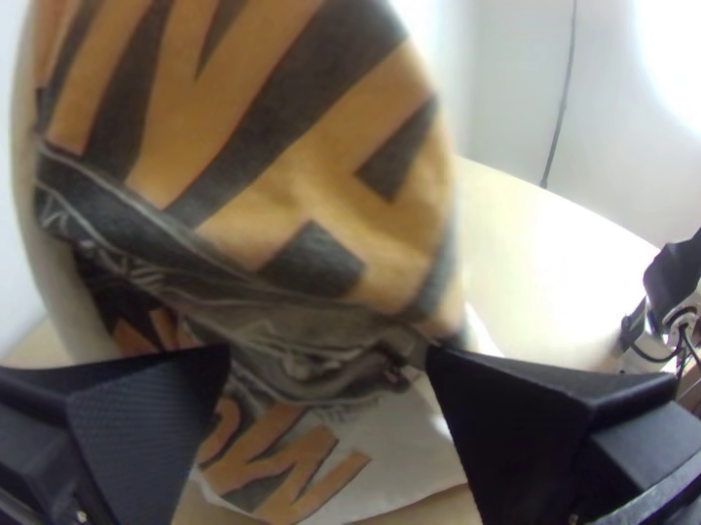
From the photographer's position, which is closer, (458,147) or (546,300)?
(546,300)

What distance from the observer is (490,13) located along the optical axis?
1260mm

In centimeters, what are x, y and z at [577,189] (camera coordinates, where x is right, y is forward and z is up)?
(124.1, 149.1, 40.0)

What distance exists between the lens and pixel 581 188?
57.92 inches

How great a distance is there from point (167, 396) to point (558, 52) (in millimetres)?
1866

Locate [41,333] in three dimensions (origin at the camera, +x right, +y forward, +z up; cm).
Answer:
(-46.8, 34.0, -10.8)

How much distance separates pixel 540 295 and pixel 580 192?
5.195 ft

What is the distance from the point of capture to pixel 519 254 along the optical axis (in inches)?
16.38

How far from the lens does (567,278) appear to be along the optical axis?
1.248 feet

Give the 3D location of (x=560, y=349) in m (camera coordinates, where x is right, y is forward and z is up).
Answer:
(0.233, 0.309, -0.094)

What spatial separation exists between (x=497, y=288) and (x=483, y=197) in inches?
7.62

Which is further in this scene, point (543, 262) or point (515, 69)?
point (515, 69)

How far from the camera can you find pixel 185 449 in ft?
0.236

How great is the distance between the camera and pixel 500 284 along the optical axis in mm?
381

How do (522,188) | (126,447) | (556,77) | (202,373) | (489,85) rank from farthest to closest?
(489,85), (556,77), (522,188), (202,373), (126,447)

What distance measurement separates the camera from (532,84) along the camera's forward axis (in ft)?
4.520

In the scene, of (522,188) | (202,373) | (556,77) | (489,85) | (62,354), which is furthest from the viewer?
(489,85)

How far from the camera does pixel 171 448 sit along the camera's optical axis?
0.065 m

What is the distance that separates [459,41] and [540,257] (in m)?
1.353

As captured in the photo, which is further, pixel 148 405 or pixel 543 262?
pixel 543 262

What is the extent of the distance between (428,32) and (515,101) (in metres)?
0.743

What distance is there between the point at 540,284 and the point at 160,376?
1.389 feet

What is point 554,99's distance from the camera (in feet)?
4.399
